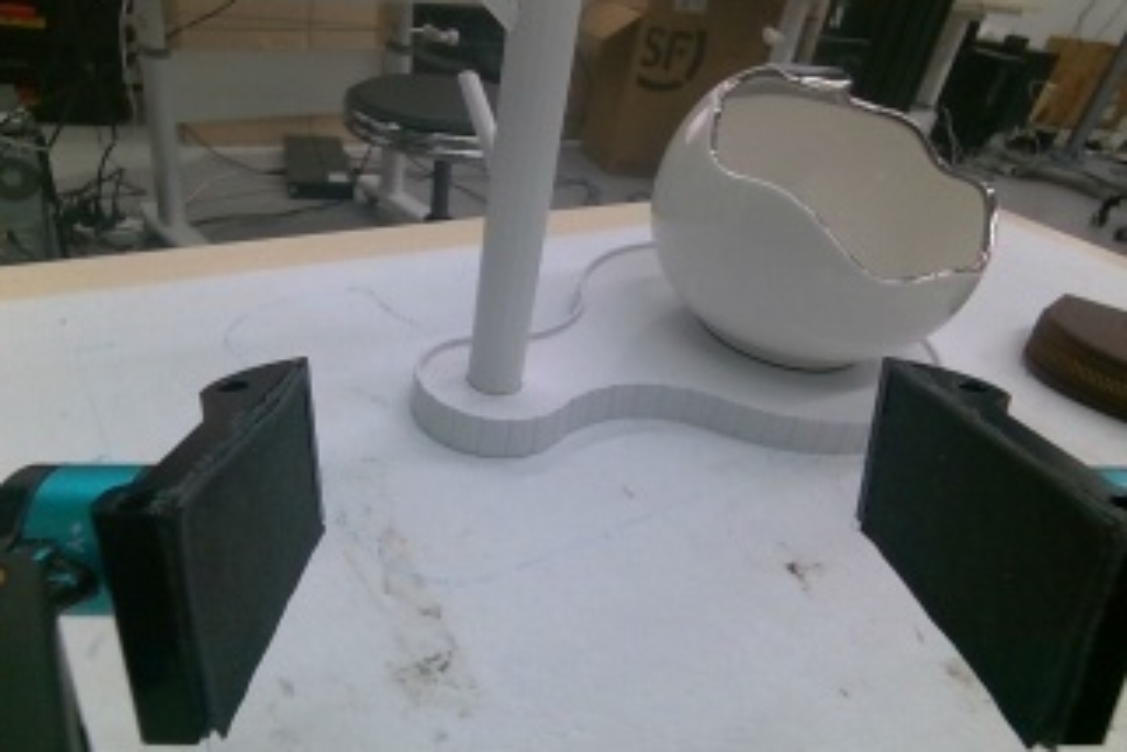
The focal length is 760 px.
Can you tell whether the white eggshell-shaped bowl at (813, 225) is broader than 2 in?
yep
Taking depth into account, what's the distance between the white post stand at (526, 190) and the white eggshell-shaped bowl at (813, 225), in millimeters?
about 102 mm
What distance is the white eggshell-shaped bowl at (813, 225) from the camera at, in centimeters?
about 26.1 cm
